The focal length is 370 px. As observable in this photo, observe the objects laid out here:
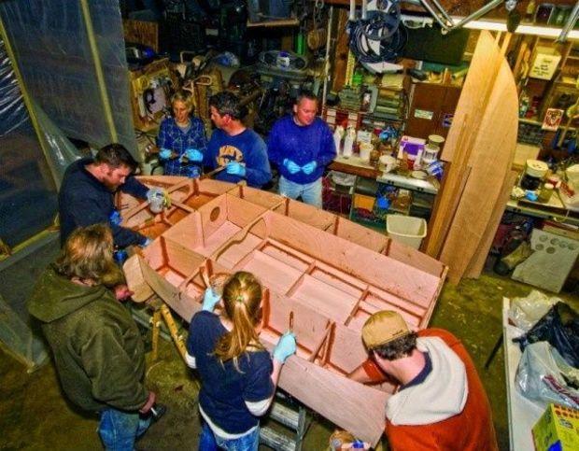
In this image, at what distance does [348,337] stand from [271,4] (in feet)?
18.7

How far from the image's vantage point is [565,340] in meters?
2.74

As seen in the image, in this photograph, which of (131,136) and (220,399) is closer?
(220,399)

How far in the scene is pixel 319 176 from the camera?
194 inches

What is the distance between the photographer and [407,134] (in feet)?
18.8

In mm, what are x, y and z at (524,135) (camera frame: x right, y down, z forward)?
(3237, -1236, 5113)

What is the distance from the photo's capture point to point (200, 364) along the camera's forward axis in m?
2.21

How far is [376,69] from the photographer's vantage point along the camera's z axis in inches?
220

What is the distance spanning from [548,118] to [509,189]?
4.48ft

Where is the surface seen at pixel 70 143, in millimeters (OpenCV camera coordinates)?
(-2578, -967, 4367)

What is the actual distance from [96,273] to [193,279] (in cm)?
130

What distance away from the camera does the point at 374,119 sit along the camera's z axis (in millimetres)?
5773

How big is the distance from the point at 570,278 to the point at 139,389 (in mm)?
5365

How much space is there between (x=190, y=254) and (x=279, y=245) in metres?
0.93

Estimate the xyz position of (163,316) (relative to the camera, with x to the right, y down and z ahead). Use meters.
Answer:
(-1.21, 0.87, 3.56)

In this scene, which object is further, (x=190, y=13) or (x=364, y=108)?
(x=190, y=13)

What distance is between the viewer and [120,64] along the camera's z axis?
3.75 m

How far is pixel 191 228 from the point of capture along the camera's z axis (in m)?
3.81

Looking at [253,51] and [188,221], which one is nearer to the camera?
[188,221]

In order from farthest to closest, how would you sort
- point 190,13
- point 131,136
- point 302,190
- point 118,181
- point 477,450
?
point 190,13
point 302,190
point 131,136
point 118,181
point 477,450

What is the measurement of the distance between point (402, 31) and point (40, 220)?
5.16 metres

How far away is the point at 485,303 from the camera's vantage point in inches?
190

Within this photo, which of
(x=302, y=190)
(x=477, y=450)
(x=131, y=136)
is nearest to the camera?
(x=477, y=450)
